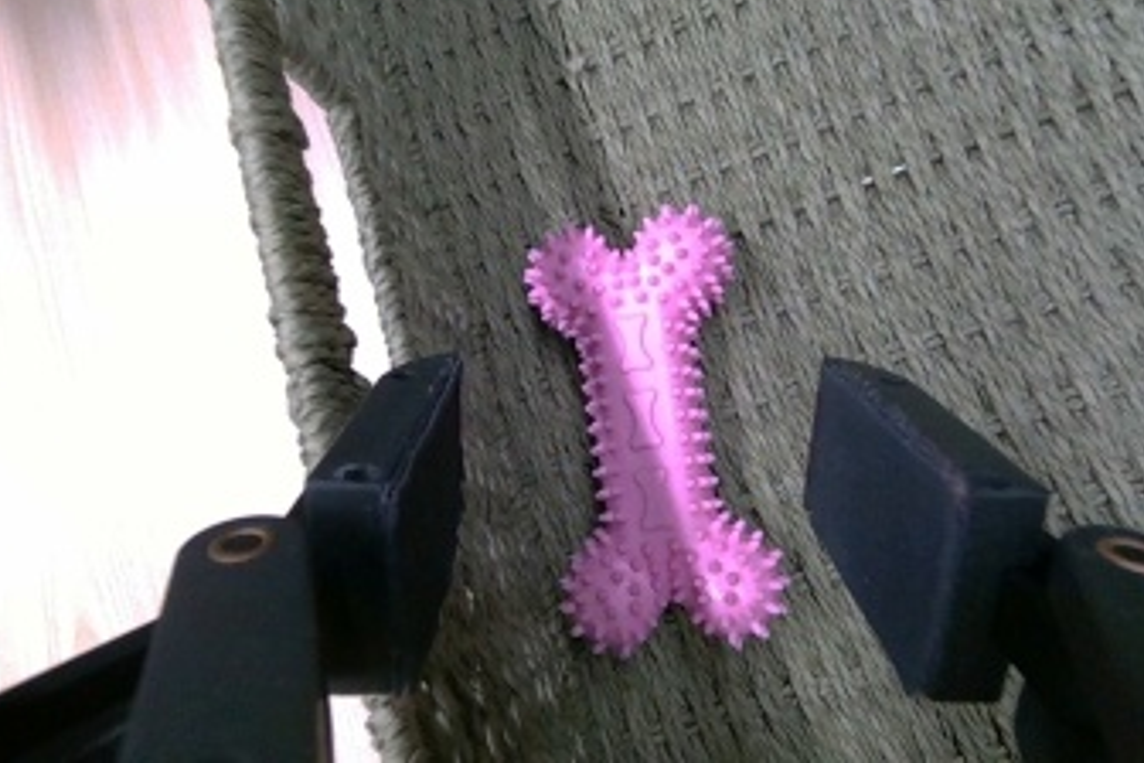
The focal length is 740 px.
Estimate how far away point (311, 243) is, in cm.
12.6
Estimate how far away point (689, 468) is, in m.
0.189
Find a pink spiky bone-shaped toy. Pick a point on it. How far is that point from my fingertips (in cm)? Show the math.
Where the fingertips would meet: at (622, 397), depth ≈ 11.2 cm
Pink spiky bone-shaped toy: at (628, 301), depth ≈ 19.9 cm
Ahead = object depth - fingertip depth = 19.9 - 11.2 = 8.7 cm
Right of the fingertips ≈ 0.8 cm
Down from the fingertips ≈ -2.1 cm
Straight-line distance = √(ahead² + right² + down²) = √(8.7² + 0.8² + (-2.1)²) = 9.0 cm
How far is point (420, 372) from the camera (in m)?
0.095
